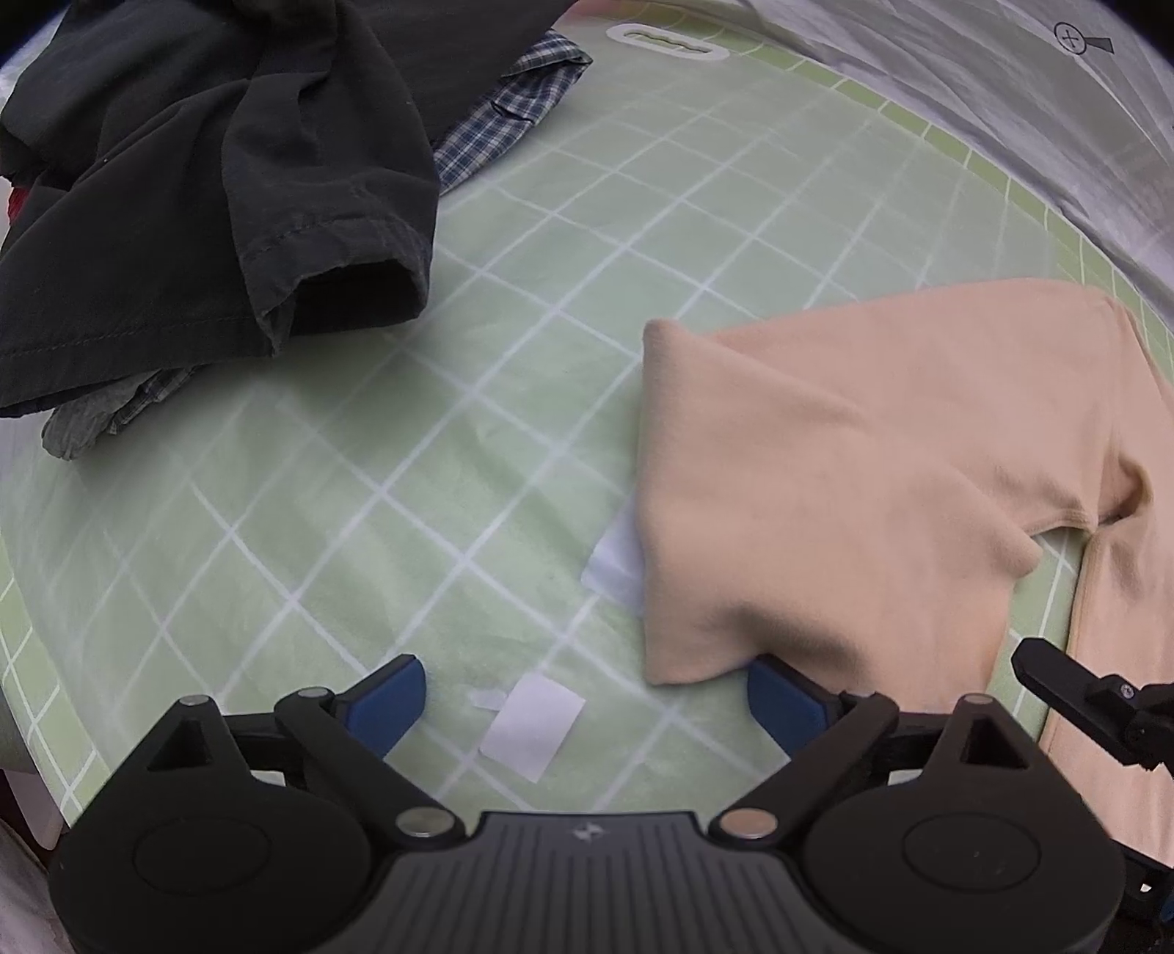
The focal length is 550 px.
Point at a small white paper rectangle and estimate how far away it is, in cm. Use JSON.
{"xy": [534, 725], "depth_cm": 14.8}
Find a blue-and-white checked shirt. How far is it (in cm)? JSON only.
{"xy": [507, 122], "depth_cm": 21.7}
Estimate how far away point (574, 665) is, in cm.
15.4
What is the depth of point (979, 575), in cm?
15.4
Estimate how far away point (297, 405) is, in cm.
18.1
